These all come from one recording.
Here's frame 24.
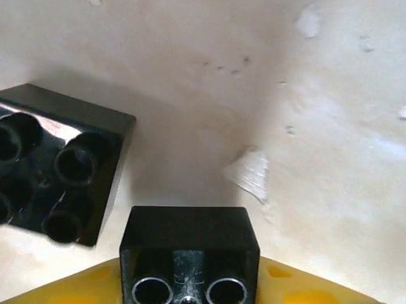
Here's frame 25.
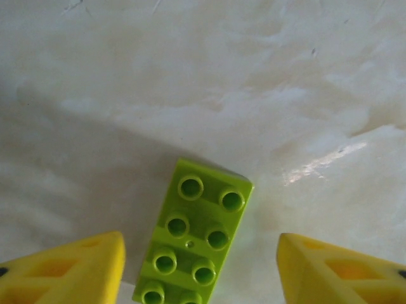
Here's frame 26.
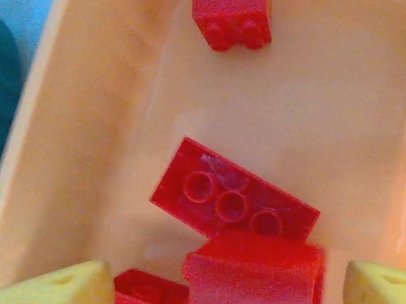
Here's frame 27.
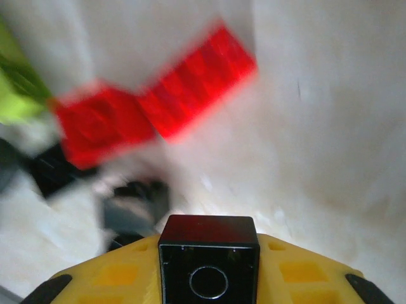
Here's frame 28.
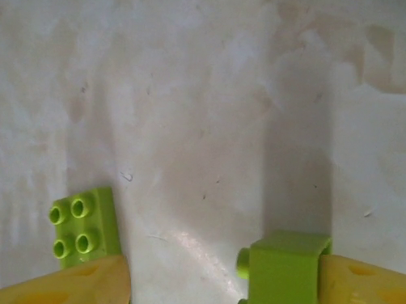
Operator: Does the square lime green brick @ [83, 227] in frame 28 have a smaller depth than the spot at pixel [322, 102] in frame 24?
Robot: Nope
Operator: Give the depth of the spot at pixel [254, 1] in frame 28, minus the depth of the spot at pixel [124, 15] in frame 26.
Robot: -3.0 cm
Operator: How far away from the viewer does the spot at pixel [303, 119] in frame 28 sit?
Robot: About 11.7 cm
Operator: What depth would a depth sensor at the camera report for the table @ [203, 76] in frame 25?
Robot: About 9.8 cm
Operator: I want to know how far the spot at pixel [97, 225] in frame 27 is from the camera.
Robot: About 17.2 cm
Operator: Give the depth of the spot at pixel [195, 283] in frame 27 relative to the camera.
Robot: About 7.3 cm
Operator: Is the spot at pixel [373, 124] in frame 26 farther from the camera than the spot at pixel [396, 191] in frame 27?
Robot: Yep
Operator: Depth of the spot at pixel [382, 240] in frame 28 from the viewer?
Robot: About 10.1 cm
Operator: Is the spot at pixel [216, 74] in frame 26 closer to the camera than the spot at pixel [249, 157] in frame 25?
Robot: Nope
